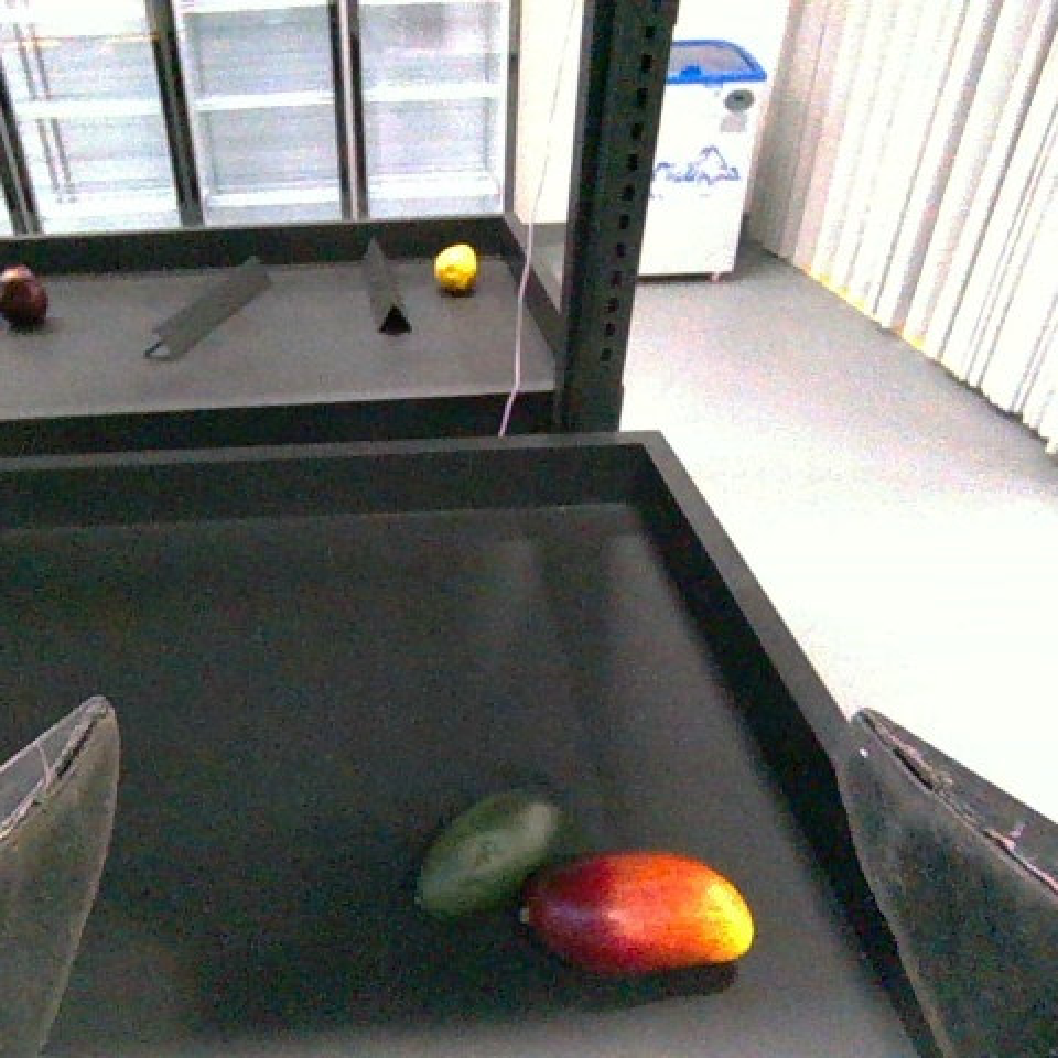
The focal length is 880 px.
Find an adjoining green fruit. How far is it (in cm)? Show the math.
Location: (477, 869)
Opposite edges: (435, 913), (541, 798)
Apparent size = √((541 - 435)² + (913 - 798)²) = 156 px
True size ≈ 9.0 cm
Depth = focal length · true size / apparent size = 880 · 9.0 / 156 = 50.8 cm
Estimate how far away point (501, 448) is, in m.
0.857
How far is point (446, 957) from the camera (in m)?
0.490
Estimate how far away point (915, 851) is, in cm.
8.6
